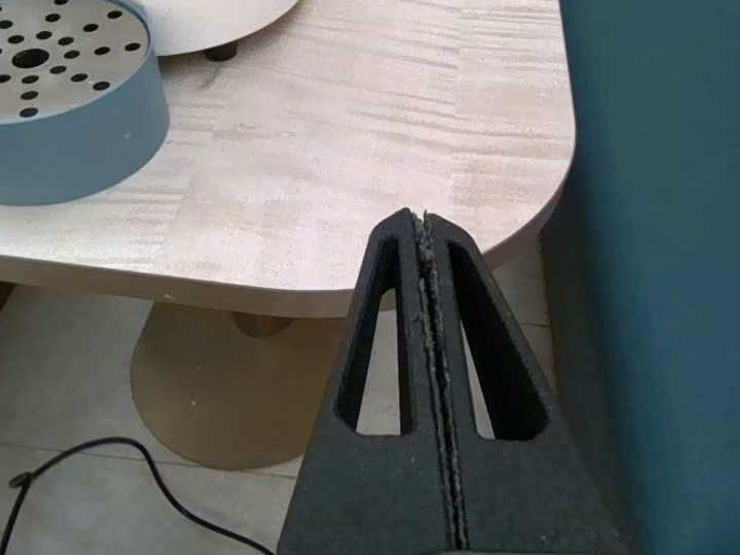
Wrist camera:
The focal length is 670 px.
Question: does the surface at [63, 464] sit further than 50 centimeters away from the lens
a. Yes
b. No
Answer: a

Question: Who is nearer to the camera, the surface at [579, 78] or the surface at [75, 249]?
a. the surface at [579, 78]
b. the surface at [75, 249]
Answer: b

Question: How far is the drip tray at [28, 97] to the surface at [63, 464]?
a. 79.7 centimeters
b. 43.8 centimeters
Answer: a

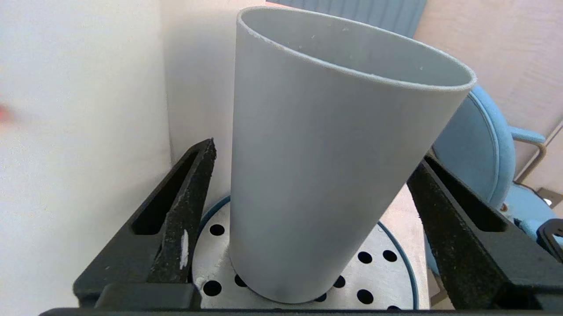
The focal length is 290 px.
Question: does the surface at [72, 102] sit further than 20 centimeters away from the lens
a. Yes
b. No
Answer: b

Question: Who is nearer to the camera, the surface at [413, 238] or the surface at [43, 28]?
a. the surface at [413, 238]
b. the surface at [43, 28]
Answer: b

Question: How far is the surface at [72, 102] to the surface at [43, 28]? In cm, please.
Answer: 2.2 centimeters.

